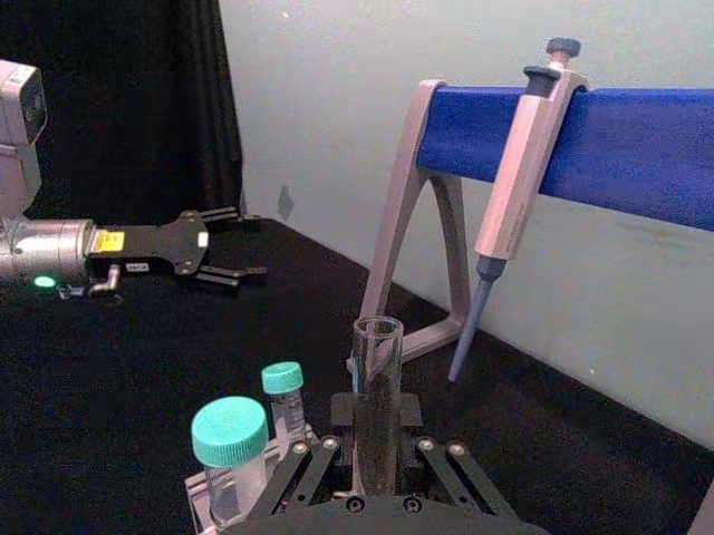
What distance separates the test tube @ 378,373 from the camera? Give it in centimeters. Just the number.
14.0

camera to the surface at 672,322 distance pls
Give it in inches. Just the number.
13.9

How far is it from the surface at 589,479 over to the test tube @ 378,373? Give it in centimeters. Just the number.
27.4

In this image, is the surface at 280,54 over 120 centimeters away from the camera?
Nope

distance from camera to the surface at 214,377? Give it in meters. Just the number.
0.437

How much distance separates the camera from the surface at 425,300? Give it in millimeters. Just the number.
583

